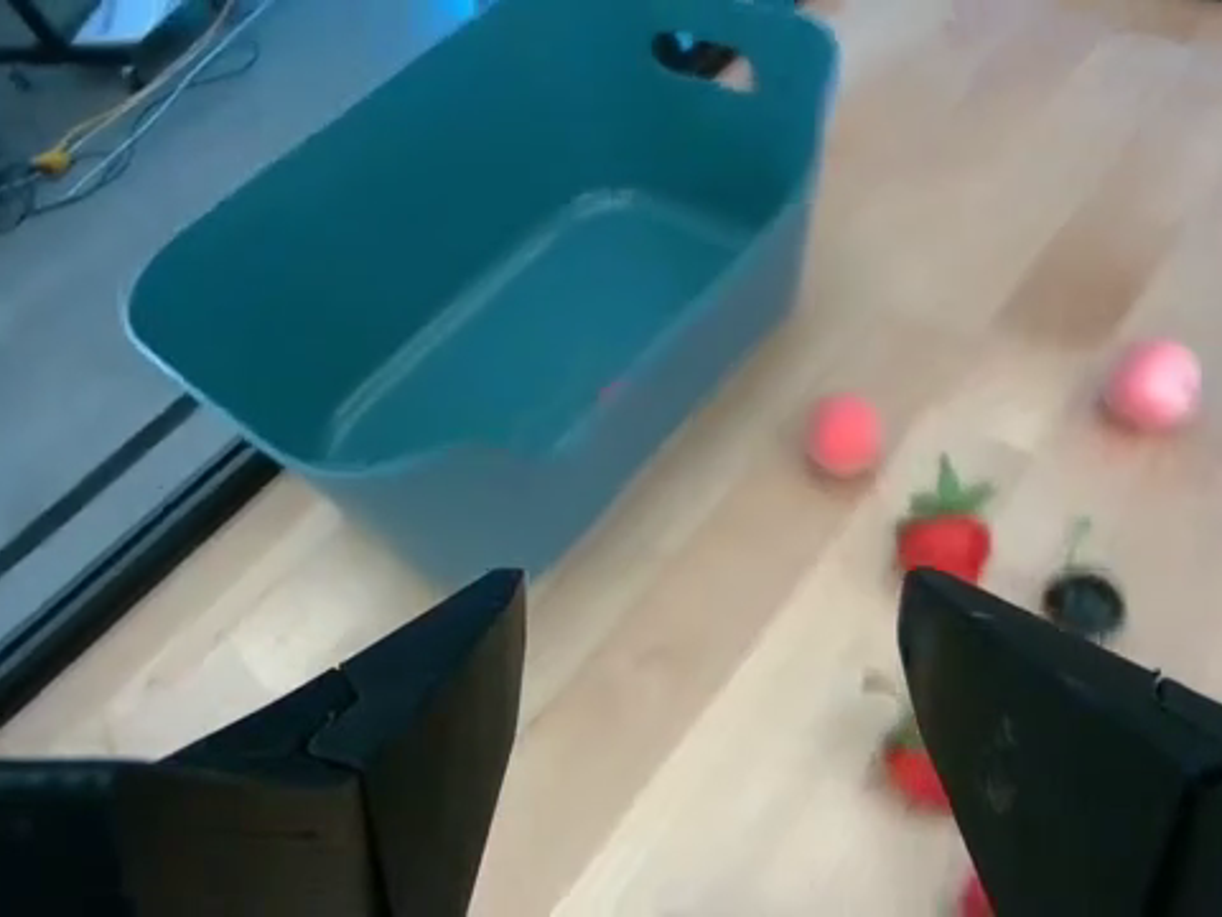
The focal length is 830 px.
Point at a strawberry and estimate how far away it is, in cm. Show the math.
Pixel: (943, 538)
Edges: (910, 512), (983, 523)
Span in pixels = sqrt((983 - 910)**2 + (523 - 512)**2) = 74 px
Physical span ~ 2.5 cm
Distance from the camera = focal length * physical span / span in pixels = 830 * 2.5 / 74 = 28.0 cm
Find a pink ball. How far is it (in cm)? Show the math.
Pixel: (1151, 396)
Edges: (1151, 342), (1151, 431)
Span in pixels = 431 - 342 = 89 px
Physical span ~ 3.5 cm
Distance from the camera = focal length * physical span / span in pixels = 830 * 3.5 / 89 = 32.6 cm
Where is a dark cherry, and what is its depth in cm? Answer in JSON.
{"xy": [1083, 602], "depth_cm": 27.9}
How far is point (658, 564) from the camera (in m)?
0.341
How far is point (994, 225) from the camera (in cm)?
41.8
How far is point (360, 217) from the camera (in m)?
0.389
